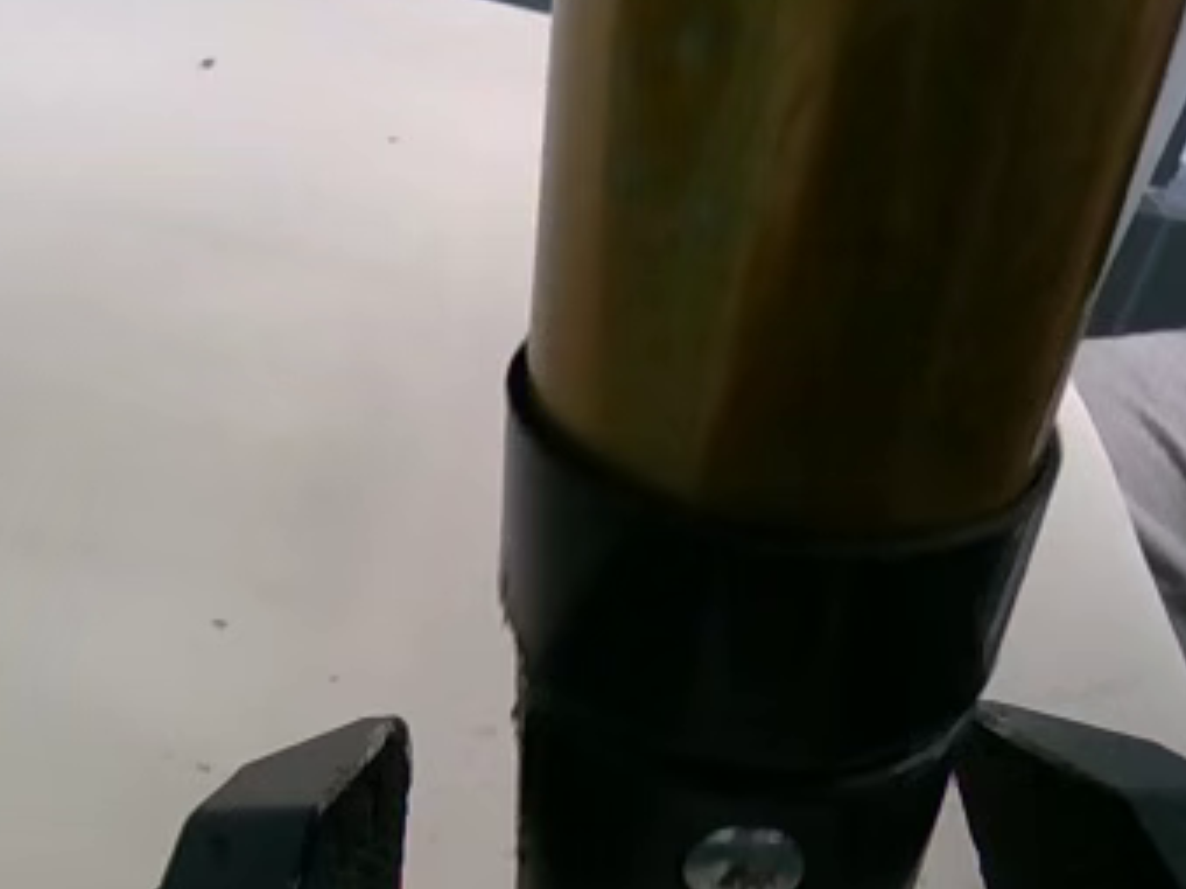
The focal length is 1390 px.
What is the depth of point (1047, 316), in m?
0.063
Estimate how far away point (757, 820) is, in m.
0.077
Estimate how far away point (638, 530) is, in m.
0.068
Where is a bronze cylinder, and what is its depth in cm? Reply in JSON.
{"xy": [869, 15], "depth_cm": 5.4}
